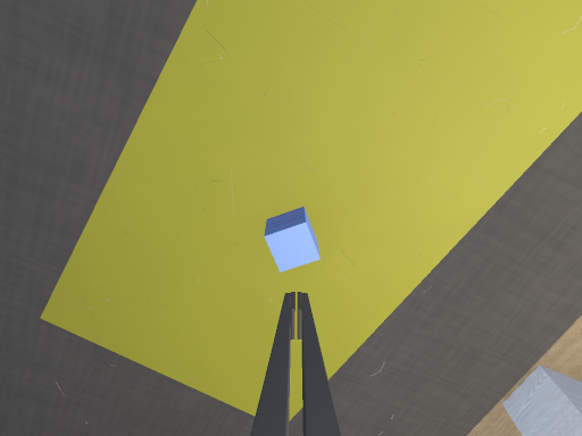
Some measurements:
- camera depth of the cube near (x=291, y=240) (centimeters): 24.7
- measured depth of the spot at pixel (x=59, y=209) (centimeters): 27.0
- proximity winner the spot at pixel (x=374, y=227) vs the spot at pixel (x=248, y=370): spot at pixel (x=374, y=227)
- depth of the spot at pixel (x=318, y=228) (centimeters): 27.7
- camera range to the spot at pixel (x=467, y=99) (centimeters): 24.1
